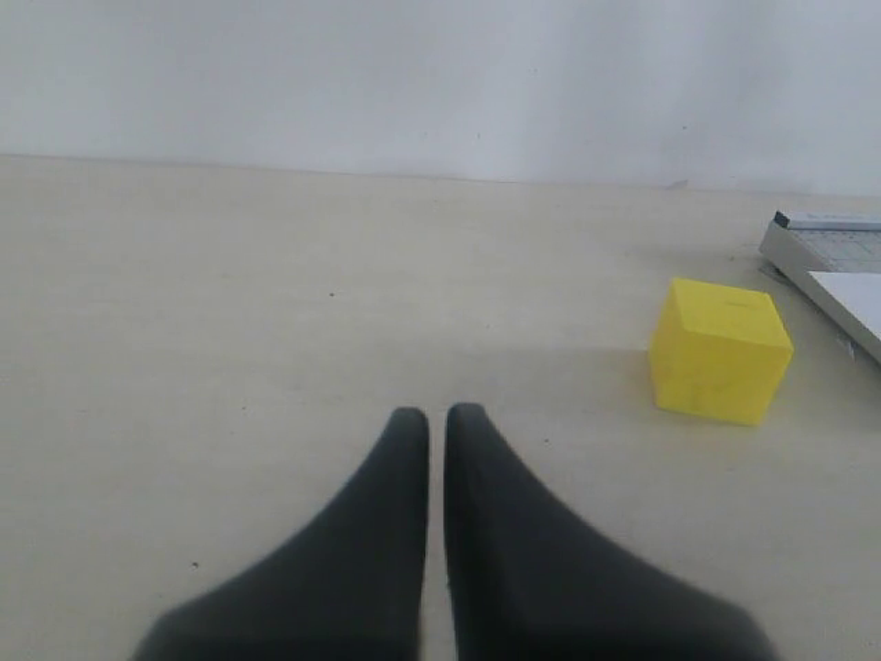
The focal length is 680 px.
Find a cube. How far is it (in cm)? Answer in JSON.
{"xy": [719, 351], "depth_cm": 38.9}
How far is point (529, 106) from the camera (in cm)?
67.1
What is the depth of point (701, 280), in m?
0.57
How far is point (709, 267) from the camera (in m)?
0.59
